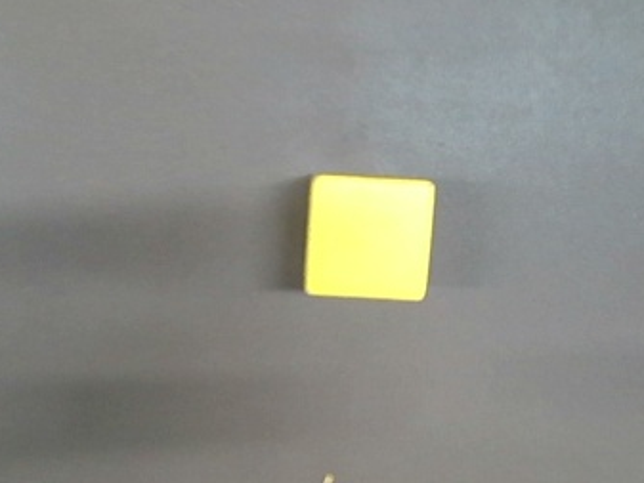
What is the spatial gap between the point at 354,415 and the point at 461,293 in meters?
0.079

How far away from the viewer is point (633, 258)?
35.5 cm

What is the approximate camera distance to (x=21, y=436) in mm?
354

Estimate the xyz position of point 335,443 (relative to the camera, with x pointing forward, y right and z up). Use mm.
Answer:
(359, 6, -100)

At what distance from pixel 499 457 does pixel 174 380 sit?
0.164 metres

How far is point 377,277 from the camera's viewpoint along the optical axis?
0.975ft

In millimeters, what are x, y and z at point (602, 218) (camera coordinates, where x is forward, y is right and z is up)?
(352, 132, 10)

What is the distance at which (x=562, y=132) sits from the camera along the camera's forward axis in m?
0.347

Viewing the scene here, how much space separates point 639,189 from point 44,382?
29.7cm

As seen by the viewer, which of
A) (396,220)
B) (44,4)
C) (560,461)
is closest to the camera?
(396,220)

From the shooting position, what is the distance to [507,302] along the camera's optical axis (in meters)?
0.355

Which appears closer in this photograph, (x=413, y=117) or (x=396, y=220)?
(x=396, y=220)

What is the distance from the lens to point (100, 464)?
0.357 metres

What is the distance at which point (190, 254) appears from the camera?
13.67 inches

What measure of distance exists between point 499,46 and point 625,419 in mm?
189

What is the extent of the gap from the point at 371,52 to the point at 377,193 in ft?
0.268

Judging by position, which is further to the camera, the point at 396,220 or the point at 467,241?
the point at 467,241

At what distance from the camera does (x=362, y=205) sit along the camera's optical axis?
29.4cm

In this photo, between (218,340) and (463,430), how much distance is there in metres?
0.127

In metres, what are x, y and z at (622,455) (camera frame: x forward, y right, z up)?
(0.364, 0.148, -0.106)

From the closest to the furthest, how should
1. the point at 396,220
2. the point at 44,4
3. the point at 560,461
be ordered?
1. the point at 396,220
2. the point at 44,4
3. the point at 560,461

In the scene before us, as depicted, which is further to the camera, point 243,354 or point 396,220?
point 243,354

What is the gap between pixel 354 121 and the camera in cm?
34.4
